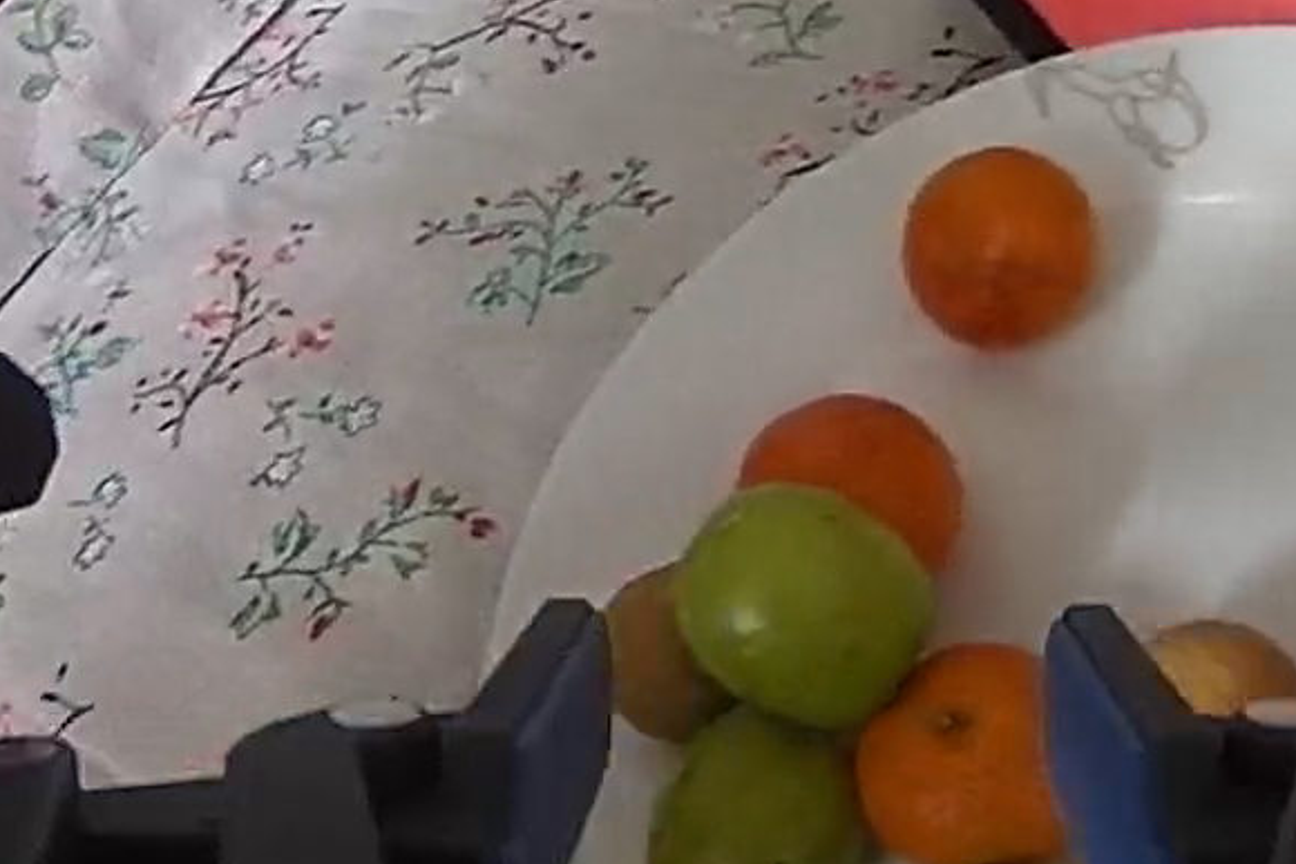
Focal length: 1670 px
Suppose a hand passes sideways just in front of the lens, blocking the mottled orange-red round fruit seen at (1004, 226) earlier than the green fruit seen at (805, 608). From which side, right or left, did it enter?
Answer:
right
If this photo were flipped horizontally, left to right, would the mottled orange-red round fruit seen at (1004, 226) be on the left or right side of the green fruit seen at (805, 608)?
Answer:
left
